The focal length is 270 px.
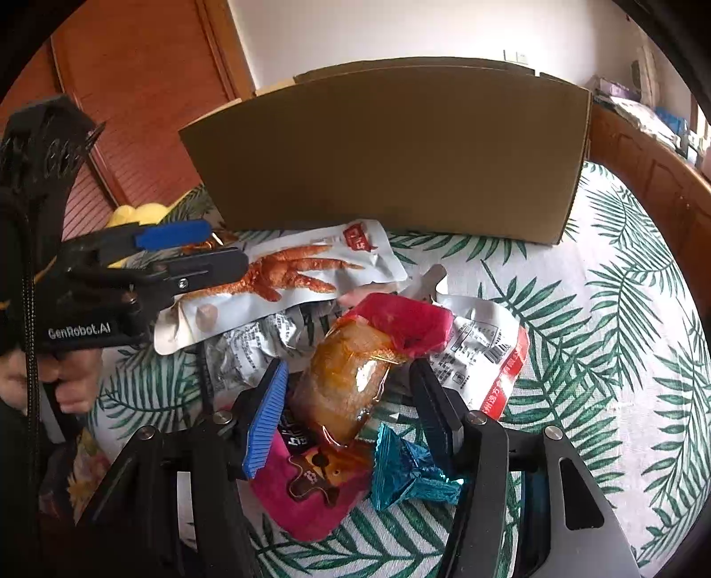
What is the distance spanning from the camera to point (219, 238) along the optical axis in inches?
9.73

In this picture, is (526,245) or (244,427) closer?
(244,427)

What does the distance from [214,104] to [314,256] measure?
1161 millimetres

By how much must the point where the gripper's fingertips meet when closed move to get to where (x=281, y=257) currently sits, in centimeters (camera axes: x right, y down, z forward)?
(-4.3, -6.0, 4.0)

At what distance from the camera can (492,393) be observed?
0.346ft

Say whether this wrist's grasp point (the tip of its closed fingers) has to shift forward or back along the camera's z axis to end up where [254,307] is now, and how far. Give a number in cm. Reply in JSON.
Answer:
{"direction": "forward", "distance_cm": 2.3}

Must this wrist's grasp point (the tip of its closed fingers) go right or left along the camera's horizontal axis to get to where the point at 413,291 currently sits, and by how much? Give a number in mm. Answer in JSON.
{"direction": "right", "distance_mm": 35}

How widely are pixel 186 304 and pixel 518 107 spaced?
0.761ft

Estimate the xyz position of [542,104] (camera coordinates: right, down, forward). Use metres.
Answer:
(0.106, -0.104, 0.093)

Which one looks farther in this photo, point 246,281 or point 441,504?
point 246,281

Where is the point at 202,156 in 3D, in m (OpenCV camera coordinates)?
(-0.124, -0.118, 0.188)

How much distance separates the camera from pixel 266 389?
9.0 cm

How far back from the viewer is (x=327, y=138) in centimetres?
15.5

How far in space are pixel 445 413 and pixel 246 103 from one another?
203mm

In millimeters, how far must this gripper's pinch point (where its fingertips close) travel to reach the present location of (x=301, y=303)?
51

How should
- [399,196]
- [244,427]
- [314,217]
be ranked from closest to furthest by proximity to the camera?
[244,427]
[399,196]
[314,217]

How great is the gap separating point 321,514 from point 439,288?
0.400 feet

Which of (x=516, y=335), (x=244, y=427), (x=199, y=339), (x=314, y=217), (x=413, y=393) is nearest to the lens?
(x=244, y=427)

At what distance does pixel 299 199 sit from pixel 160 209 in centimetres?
62.0

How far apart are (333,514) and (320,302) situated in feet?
0.374

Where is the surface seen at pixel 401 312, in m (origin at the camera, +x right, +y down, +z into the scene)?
(0.023, 0.008, 0.116)

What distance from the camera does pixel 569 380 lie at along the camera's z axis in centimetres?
10.5

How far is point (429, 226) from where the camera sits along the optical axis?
0.634 feet

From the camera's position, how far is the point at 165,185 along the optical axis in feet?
2.428

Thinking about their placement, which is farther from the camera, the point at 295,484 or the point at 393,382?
the point at 393,382

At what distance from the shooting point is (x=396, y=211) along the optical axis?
0.626 feet

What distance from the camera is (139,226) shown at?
160mm
